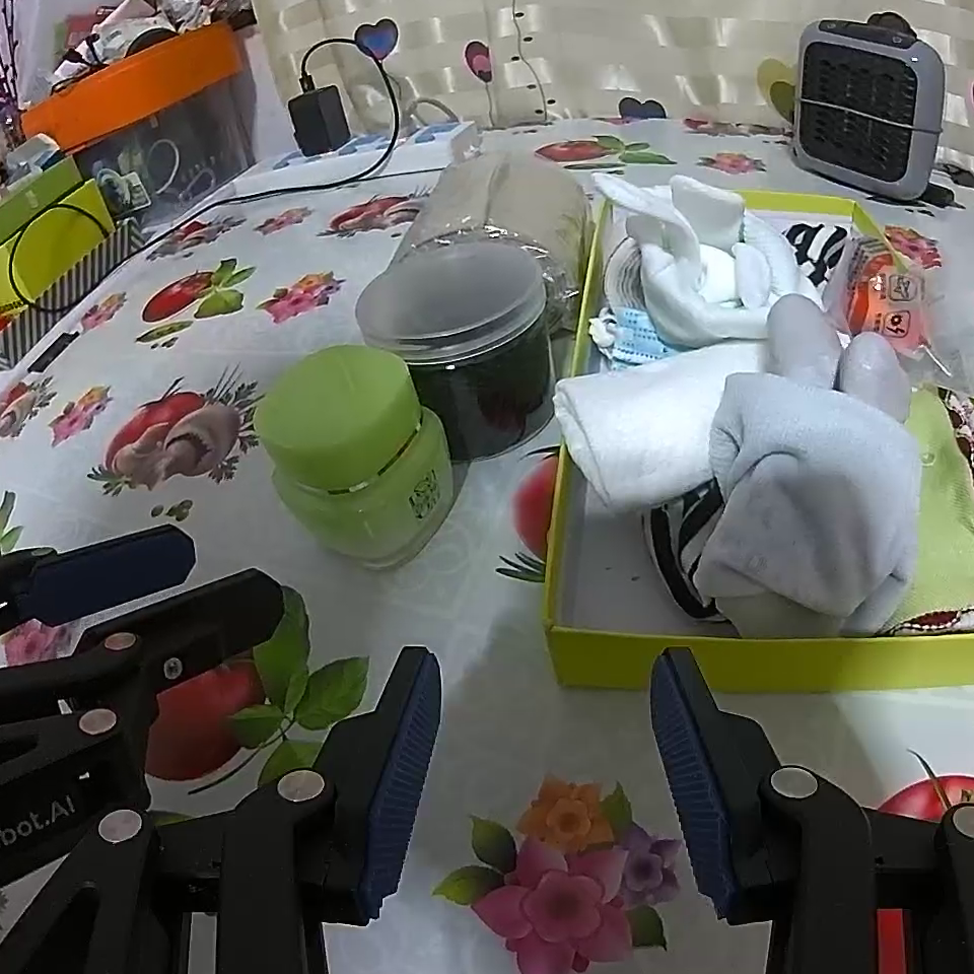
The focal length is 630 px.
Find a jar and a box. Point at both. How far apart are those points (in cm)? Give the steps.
Jar: at (349, 438), depth ≈ 16.9 cm
Box: at (592, 544), depth ≈ 20.4 cm
Gap in the image plane ≈ 7.7 cm
Depth gap = 20.4 - 16.9 = 3.5 cm
Straight-line distance = √(gap in the image plane² + depth gap²) = √(7.7² + 3.5²) = 8.5 cm
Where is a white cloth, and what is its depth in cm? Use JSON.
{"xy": [817, 475], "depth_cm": 13.0}
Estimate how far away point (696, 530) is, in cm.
17.7
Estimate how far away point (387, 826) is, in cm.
7.8
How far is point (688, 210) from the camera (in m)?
0.181
